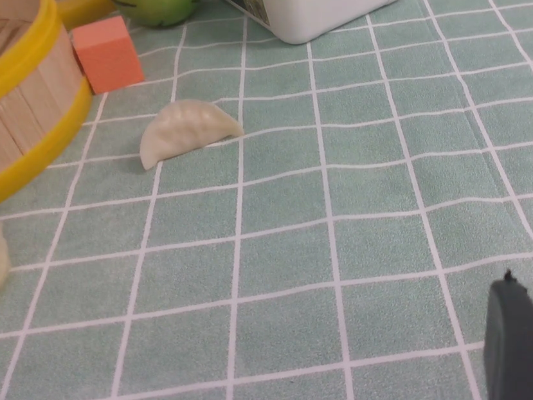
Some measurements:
Query: How far should the jaws open to grab the dumpling seen at x=190, y=125?
Result: 3.0 centimeters
Query: what is distance of the dumpling seen at x=190, y=125 to the camera
Result: 34.3 centimeters
Query: What length does the dumpling seen at x=190, y=125 have?
Result: 5.1 centimeters
